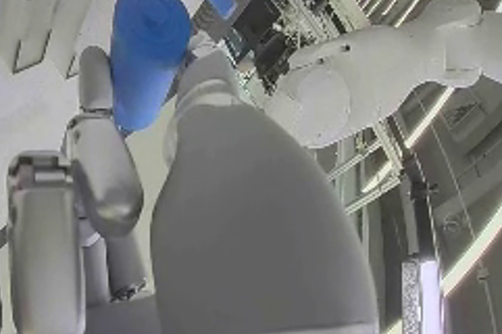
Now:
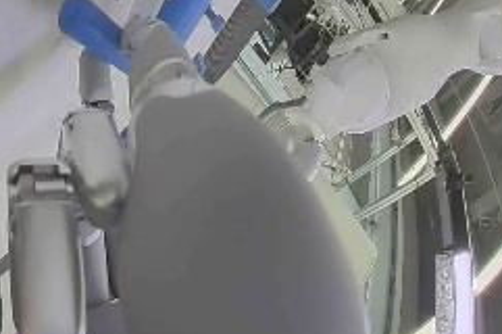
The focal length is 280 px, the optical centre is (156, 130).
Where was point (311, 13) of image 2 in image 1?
[277, 24]
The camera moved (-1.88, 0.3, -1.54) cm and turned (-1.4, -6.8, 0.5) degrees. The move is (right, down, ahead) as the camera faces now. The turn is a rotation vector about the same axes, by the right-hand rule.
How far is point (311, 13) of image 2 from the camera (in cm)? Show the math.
Match in image 1: (277, 24)
Lens distortion: too large to triangulate
Depth by eye ≈ 159.4 cm
